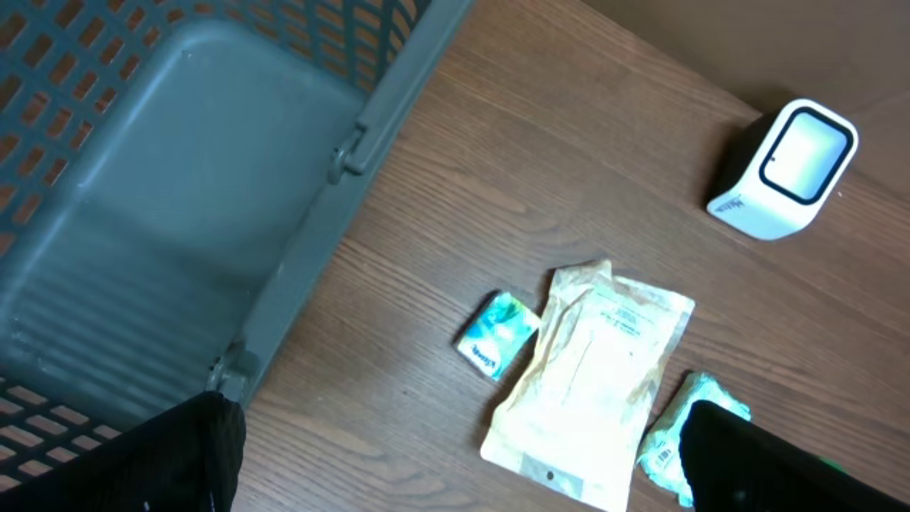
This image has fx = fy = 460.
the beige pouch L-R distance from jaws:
Right 4.3 inches
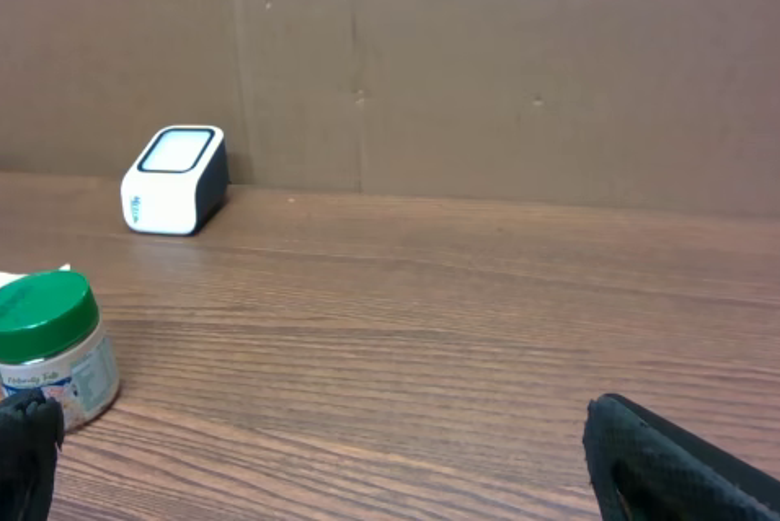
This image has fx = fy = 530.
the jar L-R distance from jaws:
Left 6.6 inches
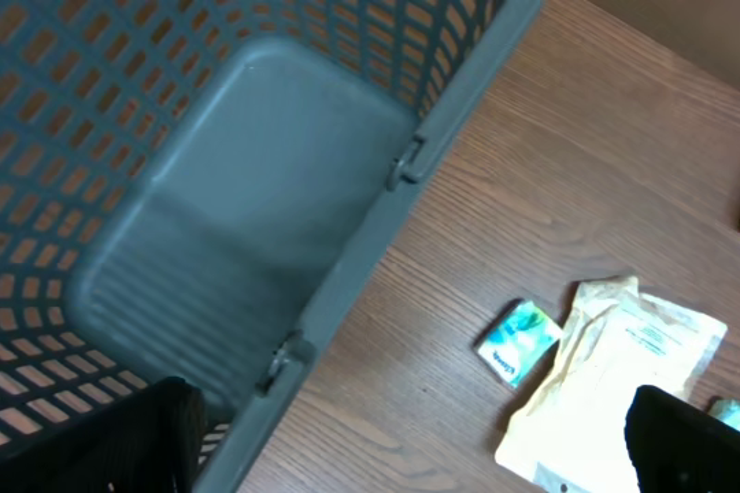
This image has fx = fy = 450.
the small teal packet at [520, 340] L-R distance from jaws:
Right 4.2 inches
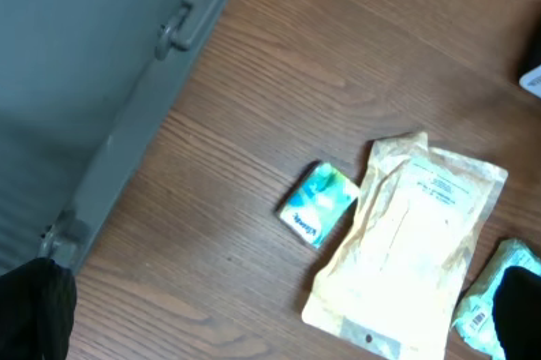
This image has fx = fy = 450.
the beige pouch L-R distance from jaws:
Right 4.3 inches
